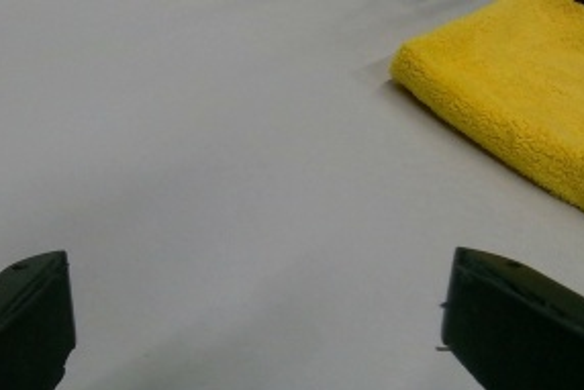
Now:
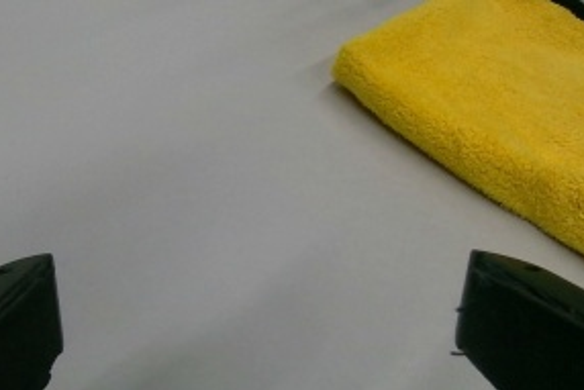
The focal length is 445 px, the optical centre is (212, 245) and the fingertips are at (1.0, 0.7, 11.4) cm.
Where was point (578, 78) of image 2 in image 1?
out of view
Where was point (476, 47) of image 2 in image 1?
[524, 53]
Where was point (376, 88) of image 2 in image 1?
[434, 83]
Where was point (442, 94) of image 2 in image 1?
[494, 92]
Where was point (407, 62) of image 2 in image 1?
[460, 62]
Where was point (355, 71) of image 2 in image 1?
[415, 66]
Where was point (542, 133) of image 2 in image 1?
out of view
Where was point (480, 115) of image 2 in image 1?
[531, 111]
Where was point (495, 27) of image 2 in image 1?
[541, 36]
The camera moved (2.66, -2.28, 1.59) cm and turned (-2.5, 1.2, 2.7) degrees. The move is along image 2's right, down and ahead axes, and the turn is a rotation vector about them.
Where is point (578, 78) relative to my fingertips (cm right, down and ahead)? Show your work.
Same point in image 1: out of view, so can't triangulate
Depth ≈ 22.2 cm
Right of the camera ≈ 18.5 cm
Down from the camera ≈ -8.4 cm
From the fingertips = (right, down, depth) - fingertips = (18.5, -8.4, 22.2) - (1.0, 0.7, 11.4) = (17.5, -9.1, 10.8) cm
Would closing now pinch that exact spot? no
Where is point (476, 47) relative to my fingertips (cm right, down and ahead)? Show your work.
Same point in image 1: (524, 53)
Lens distortion: small
Corrected for the turn = (524, 53) rotated by (2.5, -1.2, -2.7) degrees = (507, 18)
Shift in x = 507 - 476 = 31 px
Pixels from centre = 507 - 212 = 295 px
Depth = (focal length * move right - pixels from centre * move ahead) / shift = (445 * 2.66 - 295 * 1.59) / 31 = (1183.7 - 469.05) / 31 = 714.65 / 31 = 23.1 cm
Right of the camera ≈ 13.8 cm
Down from the camera ≈ -10.4 cm
From the fingertips = (right, down, depth) - fingertips = (13.8, -10.4, 23.1) - (1.0, 0.7, 11.4) = (12.8, -11.1, 11.7) cm
Would closing now pinch that exact spot? no
